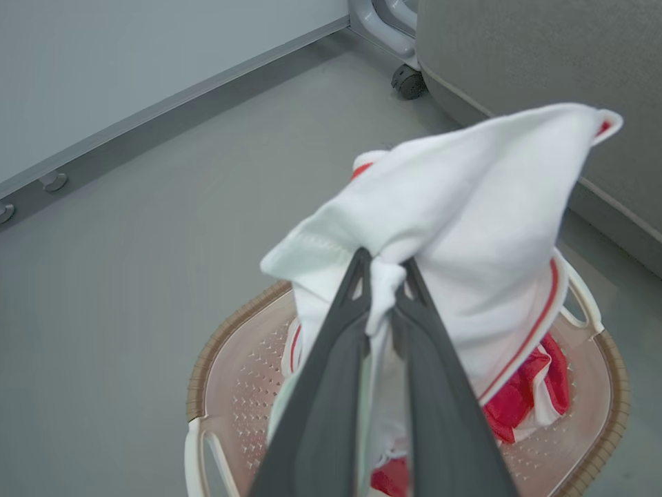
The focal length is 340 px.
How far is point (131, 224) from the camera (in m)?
0.509
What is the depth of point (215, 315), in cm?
43.5
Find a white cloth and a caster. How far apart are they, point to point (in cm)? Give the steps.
White cloth: at (454, 202), depth ≈ 9.2 cm
Caster: at (408, 83), depth ≈ 59.7 cm
Offset in the image plane ≈ 26.8 cm
Depth offset = 59.7 - 9.2 = 50.5 cm
Straight-line distance = √(offset in the image plane² + depth offset²) = √(26.8² + 50.5²) = 57.2 cm
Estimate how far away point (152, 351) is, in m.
0.416
